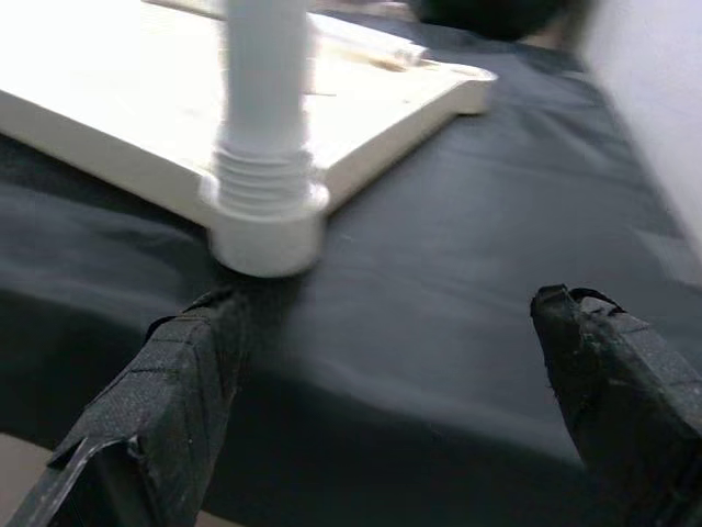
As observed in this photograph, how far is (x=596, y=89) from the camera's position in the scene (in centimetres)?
60.1

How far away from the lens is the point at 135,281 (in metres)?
0.21

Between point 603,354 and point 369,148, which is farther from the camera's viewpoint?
point 369,148

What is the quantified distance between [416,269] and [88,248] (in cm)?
16.7

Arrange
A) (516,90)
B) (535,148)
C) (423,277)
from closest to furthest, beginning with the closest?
(423,277)
(535,148)
(516,90)

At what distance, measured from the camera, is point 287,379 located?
0.17 m

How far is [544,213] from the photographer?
0.30 metres

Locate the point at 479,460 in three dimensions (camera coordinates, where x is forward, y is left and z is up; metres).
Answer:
(0.156, -0.044, -0.071)

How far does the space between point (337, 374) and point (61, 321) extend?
12.1 cm

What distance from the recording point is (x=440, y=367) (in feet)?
0.58

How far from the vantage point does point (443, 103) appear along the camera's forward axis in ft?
1.32

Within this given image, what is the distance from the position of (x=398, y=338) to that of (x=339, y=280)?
0.146ft

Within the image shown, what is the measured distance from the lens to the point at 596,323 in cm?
8.0

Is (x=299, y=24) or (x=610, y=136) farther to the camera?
(x=610, y=136)

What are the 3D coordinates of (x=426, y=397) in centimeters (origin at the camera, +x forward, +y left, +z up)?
(16.3, -2.7, -5.1)

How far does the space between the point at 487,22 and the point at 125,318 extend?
87.9cm

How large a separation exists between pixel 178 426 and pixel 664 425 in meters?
0.07

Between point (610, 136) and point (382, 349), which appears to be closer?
point (382, 349)

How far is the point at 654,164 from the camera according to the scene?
409 millimetres

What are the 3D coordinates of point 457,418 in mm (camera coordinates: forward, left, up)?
(158, -37, -57)

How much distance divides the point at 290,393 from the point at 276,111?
11.1 centimetres

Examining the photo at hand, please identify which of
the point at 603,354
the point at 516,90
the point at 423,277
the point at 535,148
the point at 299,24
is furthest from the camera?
the point at 516,90

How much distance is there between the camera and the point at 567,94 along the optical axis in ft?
1.83
